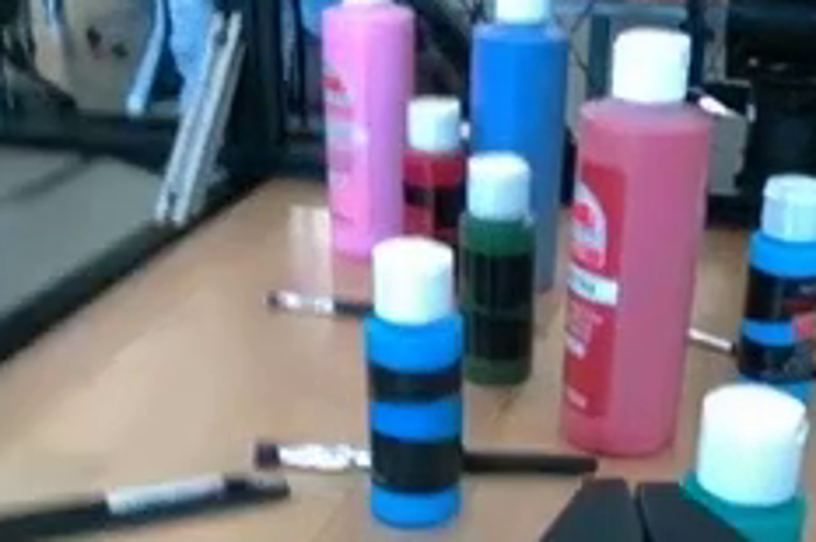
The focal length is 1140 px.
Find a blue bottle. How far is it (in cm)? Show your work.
Location: (418, 323)
Edges: (415, 239), (415, 526)
Size in the image = 526 - 239 = 287 px
True size ~ 10.4 cm
Distance from the camera = focal length * true size / size in the image = 1140 * 10.4 / 287 = 41.3 cm
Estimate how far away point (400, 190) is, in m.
0.641
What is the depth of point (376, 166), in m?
0.627
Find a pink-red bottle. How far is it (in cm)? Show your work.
Location: (646, 134)
Edges: (614, 456), (657, 28)
Size in the image = sqrt((657 - 614)**2 + (456 - 28)**2) = 430 px
True size ~ 16.6 cm
Distance from the camera = focal length * true size / size in the image = 1140 * 16.6 / 430 = 44.0 cm
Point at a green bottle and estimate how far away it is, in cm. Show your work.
Location: (495, 218)
Edges: (497, 155), (497, 386)
Size in the image = 386 - 155 = 231 px
True size ~ 10.3 cm
Distance from the camera = focal length * true size / size in the image = 1140 * 10.3 / 231 = 50.8 cm
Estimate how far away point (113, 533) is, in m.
0.400
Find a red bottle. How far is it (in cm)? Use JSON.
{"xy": [436, 113], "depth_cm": 57.2}
